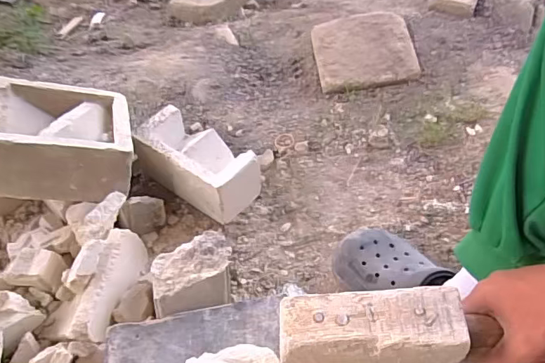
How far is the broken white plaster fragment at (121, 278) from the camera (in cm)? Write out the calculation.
Opposite edges: (129, 230), (95, 342)
Actual size ≈ 17.1 cm
Size in the image = sqrt((129 - 95)^2 + (342 - 230)^2) = 117 px
Focal length ≈ 460 px
Distance = focal length * actual size / size in the image = 460 * 17.1 / 117 = 67.2 cm
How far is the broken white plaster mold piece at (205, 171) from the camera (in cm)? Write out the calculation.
Opposite edges: (138, 126), (255, 199)
Actual size ≈ 24.1 cm
Size in the image = sqrt((255 - 138)^2 + (199 - 126)^2) = 138 px
Distance = focal length * actual size / size in the image = 460 * 24.1 / 138 = 80.3 cm
